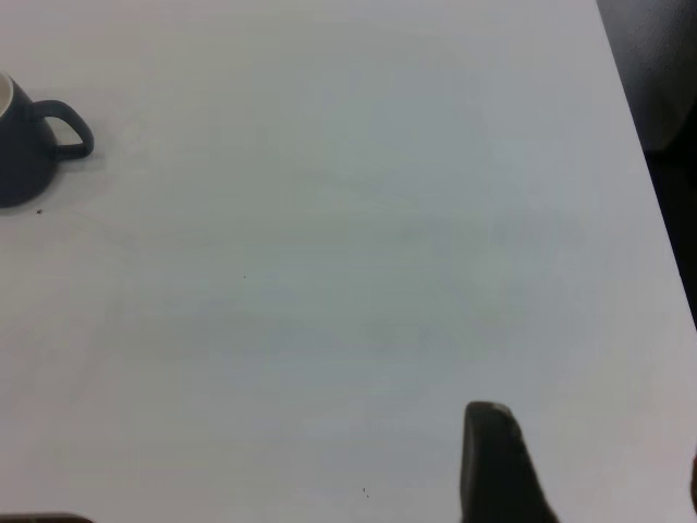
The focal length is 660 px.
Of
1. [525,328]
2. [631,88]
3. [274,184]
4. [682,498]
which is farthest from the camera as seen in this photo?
[631,88]

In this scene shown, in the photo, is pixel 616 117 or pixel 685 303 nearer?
pixel 685 303

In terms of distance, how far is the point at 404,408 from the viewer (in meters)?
0.478

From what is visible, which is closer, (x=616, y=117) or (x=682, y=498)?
(x=682, y=498)

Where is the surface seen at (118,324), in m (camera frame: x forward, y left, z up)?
(0.513, 0.173, -0.044)

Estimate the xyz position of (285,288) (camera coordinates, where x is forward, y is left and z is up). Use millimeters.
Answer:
(526, 45, -17)

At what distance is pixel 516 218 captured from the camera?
55.3 cm

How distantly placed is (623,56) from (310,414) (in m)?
0.817

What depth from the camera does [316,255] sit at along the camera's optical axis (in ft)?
1.770

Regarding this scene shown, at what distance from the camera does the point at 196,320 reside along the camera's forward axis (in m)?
0.514

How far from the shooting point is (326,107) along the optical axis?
0.614m

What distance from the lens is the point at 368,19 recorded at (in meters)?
0.668

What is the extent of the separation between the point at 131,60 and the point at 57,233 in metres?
0.198

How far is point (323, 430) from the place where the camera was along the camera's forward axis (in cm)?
47.2

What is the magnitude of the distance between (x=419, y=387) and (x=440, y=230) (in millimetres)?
137

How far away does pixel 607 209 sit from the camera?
0.555 meters

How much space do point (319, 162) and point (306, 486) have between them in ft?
0.901

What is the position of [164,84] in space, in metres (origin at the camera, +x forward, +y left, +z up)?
(0.630, 0.168, 0.173)

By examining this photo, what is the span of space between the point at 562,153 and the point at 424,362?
0.234 metres

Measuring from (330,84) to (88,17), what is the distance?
0.857 ft

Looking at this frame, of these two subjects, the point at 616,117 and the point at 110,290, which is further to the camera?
the point at 616,117

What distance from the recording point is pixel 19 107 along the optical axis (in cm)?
51.2

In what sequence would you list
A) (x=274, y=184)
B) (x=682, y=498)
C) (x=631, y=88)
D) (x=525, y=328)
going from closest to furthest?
(x=682, y=498) → (x=525, y=328) → (x=274, y=184) → (x=631, y=88)
